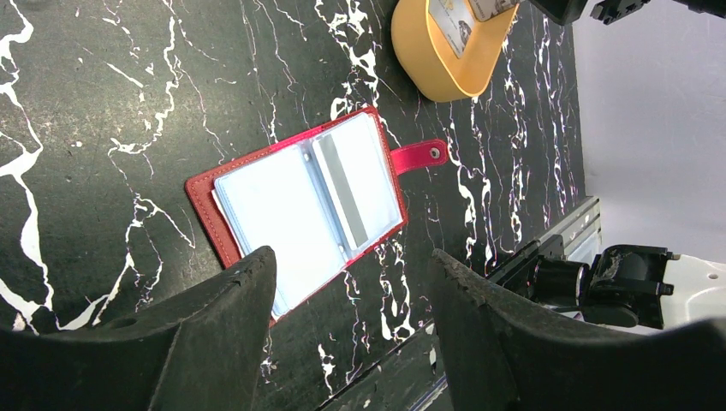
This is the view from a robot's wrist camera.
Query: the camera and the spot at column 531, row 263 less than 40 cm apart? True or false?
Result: false
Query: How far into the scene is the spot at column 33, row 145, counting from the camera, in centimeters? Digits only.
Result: 16.1
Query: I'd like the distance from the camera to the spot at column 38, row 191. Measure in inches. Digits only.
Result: 6.4
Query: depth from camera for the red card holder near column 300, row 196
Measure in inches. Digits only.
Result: 9.5
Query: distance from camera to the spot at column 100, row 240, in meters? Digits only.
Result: 0.178
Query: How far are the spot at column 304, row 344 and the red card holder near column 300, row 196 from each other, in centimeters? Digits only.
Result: 10.5
